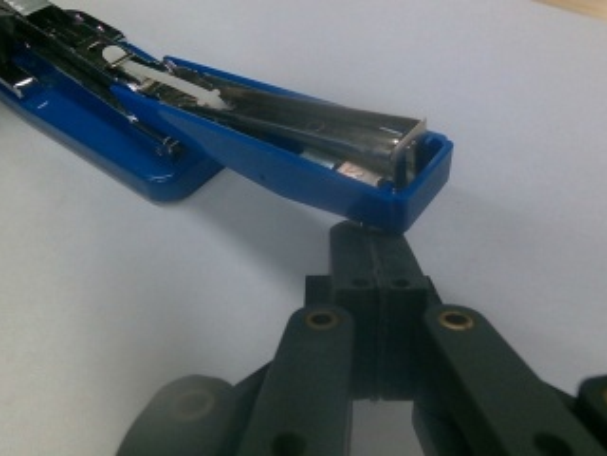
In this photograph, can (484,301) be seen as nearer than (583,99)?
Yes

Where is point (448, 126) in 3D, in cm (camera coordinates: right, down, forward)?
(6.1, -4.3, 16.9)

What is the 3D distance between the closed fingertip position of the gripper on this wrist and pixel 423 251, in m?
0.033

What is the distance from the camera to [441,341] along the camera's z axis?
62 mm

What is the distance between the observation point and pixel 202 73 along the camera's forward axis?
0.134m

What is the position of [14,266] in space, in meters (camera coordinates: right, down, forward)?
(-0.093, 0.013, 0.138)

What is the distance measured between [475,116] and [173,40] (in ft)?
0.512

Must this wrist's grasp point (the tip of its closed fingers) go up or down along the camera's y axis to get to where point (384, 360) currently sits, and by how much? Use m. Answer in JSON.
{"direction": "down", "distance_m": 0.018}

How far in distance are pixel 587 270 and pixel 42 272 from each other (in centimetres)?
17.4

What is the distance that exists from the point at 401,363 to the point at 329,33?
0.627 feet

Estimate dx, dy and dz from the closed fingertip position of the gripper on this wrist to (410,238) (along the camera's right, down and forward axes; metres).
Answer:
(0.021, -0.003, 0.026)

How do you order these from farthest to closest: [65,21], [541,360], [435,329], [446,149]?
[65,21] > [541,360] > [446,149] > [435,329]

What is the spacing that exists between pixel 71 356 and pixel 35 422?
0.057 ft

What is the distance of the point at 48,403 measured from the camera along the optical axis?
111 mm

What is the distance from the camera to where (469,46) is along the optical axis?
0.205 meters

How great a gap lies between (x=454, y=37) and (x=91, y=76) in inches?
6.79

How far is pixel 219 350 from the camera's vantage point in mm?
117

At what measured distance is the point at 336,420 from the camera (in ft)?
0.157

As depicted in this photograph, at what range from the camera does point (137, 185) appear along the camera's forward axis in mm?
151

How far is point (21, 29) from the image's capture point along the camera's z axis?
6.78 inches

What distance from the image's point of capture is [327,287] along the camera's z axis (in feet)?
0.268

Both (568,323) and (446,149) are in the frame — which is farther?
(568,323)

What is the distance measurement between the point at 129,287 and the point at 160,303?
12 millimetres

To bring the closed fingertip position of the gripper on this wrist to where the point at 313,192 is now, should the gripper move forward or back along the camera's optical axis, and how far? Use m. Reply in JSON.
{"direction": "back", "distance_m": 0.020}

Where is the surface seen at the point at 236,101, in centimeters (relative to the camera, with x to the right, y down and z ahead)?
(-1.8, -3.3, 11.0)

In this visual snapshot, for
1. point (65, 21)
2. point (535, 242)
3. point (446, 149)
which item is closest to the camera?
point (446, 149)

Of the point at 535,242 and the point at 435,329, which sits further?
the point at 535,242
